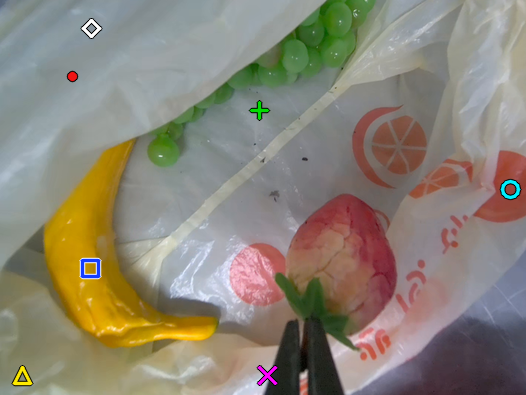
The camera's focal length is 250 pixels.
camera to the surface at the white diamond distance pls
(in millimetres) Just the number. 82
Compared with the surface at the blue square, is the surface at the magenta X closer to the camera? yes
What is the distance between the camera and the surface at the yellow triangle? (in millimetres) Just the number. 131
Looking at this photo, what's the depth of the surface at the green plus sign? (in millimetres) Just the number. 194
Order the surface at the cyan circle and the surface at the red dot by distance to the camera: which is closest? surface at the red dot
